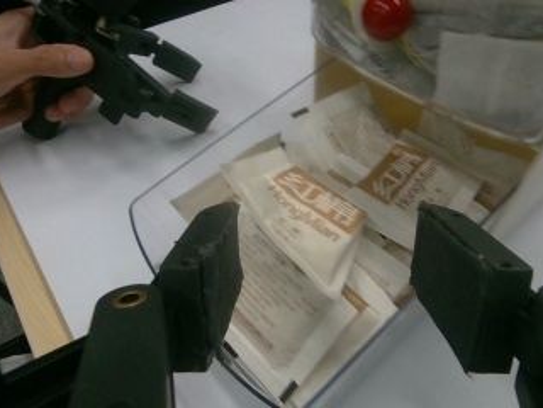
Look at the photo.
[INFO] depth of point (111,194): 26.9 cm
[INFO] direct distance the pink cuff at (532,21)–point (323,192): not in frame
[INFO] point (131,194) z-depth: 26.8 cm
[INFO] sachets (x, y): (316,213)
